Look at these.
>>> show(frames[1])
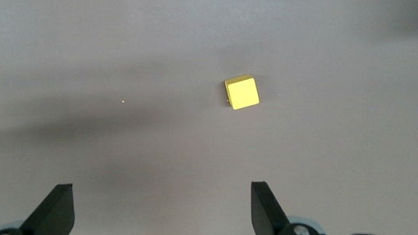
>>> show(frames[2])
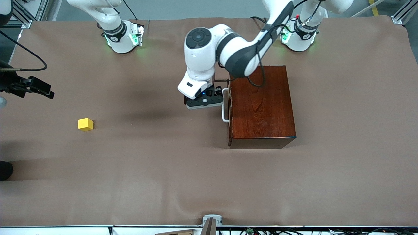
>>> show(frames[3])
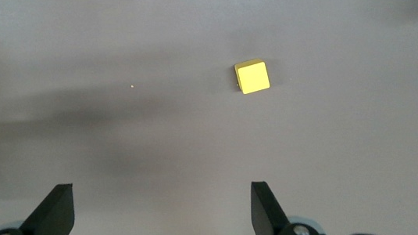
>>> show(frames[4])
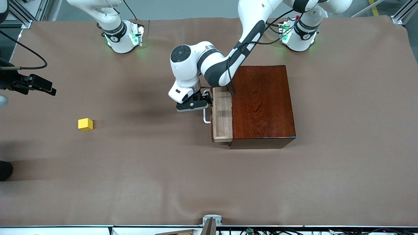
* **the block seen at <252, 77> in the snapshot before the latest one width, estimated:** 2 inches
